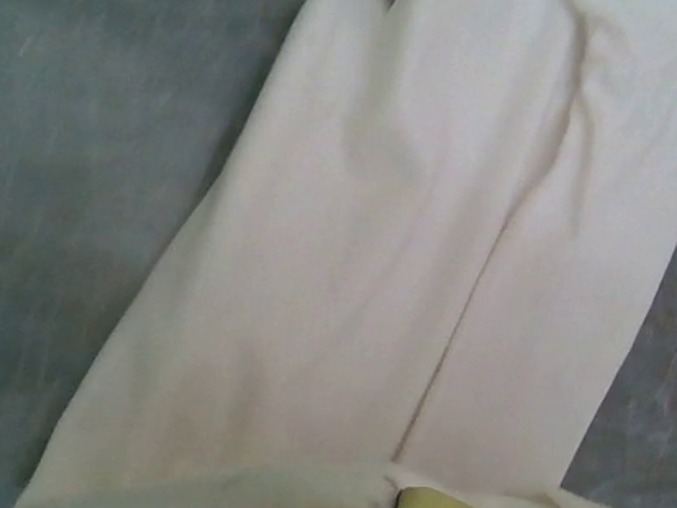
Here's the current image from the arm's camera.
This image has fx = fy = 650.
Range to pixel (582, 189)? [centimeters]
Estimated at 27.4 cm.
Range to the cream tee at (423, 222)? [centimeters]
Estimated at 24.4 cm.
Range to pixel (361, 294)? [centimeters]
Estimated at 23.2 cm.
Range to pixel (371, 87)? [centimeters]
Estimated at 23.4 cm.
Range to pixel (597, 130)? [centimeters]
Estimated at 27.8 cm.
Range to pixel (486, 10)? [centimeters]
Estimated at 25.0 cm.
